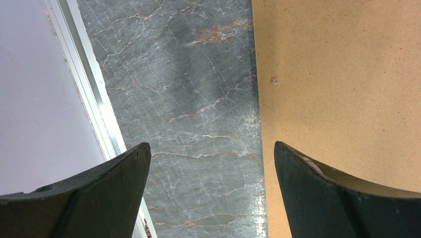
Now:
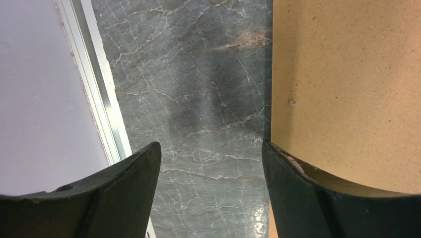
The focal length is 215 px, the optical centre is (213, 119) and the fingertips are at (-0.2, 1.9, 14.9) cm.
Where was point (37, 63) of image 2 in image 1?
[36, 69]
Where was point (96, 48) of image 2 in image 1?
[86, 52]
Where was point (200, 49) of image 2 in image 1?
[172, 47]
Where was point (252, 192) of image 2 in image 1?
[228, 166]
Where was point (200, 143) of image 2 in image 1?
[180, 127]
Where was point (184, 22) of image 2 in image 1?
[158, 25]
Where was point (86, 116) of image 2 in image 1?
[81, 115]
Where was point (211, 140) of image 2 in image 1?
[190, 123]
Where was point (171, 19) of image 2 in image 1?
[147, 23]
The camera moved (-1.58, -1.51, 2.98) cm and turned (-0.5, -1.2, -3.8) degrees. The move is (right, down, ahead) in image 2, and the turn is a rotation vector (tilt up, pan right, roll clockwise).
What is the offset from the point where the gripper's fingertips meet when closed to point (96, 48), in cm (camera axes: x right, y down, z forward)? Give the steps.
In image 1: (86, 52)
Lens distortion: small
With the camera's turn undone = (86, 52) rotated by (0.5, 1.2, 3.8) degrees = (96, 43)
Parallax in y = 43 - 48 = -5 px, too small to triangulate
Depth by eye ≈ 16.1 cm
Right of the camera ≈ -8.9 cm
Down from the camera ≈ -5.4 cm
From the fingertips = (right, down, depth) - fingertips = (-8.9, -5.4, 16.1) - (-0.2, 1.9, 14.9) = (-8.7, -7.3, 1.2) cm
Between the fingers? no
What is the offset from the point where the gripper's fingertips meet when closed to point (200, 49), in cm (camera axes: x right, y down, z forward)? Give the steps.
In image 1: (172, 47)
Lens distortion: small
With the camera's turn undone = (172, 47) rotated by (0.5, 1.2, 3.8) degrees = (181, 43)
Parallax in x = 181 - 200 = -19 px
Pixels from centre = 181 - 213 = -32 px
Depth = (focal length * move right - pixels from centre * move ahead) / parallax = (215 * (-1.58) - (-32) * 2.98) / (-19) = (-339.7 - (-95.36)) / (-19) = -244.34 / (-19) = 12.9 cm
Right of the camera = (x - centre x) * depth / focal length = (200 - 213) * 12.9 / 215 = -0.8 cm
Down from the camera = (y - centre y) * depth / focal length = (49 - 119) * 12.9 / 215 = -4.2 cm
From the fingertips = (right, down, depth) - fingertips = (-0.8, -4.2, 12.9) - (-0.2, 1.9, 14.9) = (-0.6, -6.1, -2.0) cm
Between the fingers? no
